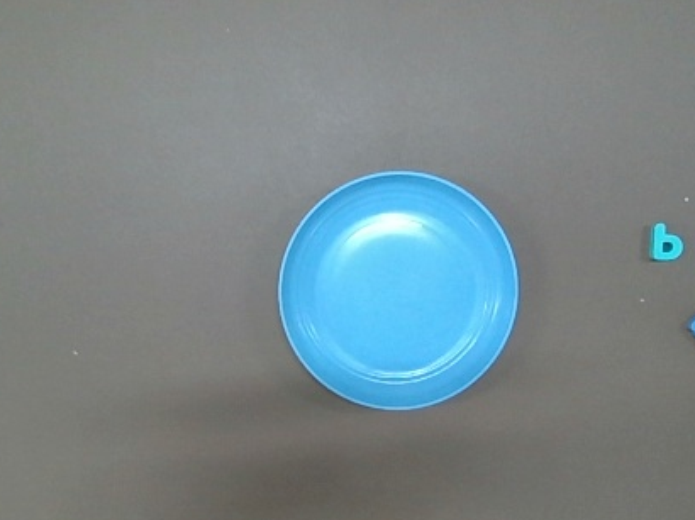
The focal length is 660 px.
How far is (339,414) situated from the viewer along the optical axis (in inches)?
22.39

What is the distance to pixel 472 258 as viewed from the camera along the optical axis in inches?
21.90

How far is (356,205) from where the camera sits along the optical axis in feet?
1.802

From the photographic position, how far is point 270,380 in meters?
0.566

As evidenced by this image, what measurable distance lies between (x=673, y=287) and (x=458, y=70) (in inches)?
10.35

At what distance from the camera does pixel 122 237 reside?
556 mm

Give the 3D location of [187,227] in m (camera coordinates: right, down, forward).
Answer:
(-0.136, -0.027, 0.558)

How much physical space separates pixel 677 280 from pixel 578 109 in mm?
171

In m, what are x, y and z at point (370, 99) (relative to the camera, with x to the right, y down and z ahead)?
(0.019, -0.133, 0.558)

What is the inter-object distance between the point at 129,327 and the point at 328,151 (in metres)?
0.227

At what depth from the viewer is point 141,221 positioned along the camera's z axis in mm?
556

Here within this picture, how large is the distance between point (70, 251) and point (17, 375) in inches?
4.70

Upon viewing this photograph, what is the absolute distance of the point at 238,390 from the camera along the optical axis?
0.565 metres

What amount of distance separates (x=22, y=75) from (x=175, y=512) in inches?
15.61

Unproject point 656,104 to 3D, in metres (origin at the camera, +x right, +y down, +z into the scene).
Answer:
(0.259, -0.130, 0.565)

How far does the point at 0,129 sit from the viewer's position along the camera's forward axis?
0.549 metres

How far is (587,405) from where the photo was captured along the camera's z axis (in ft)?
1.888

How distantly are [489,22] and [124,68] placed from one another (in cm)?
30.3
